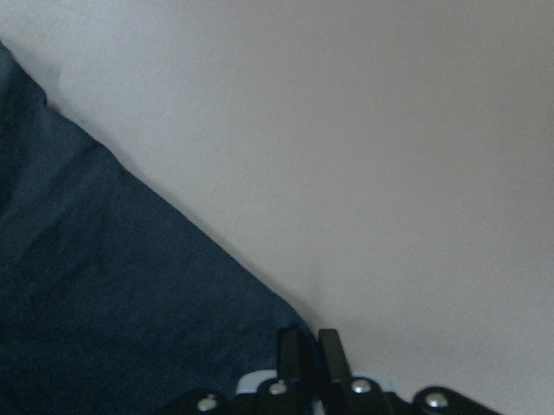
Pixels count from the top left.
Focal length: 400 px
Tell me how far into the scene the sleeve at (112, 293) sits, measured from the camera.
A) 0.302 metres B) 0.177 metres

B

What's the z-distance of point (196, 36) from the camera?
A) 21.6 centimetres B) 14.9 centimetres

A

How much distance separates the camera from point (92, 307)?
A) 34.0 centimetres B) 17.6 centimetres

B

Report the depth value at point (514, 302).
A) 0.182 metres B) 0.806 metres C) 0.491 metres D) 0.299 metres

A

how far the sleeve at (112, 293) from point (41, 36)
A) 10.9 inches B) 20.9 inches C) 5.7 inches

C

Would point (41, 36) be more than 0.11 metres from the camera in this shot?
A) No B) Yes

B

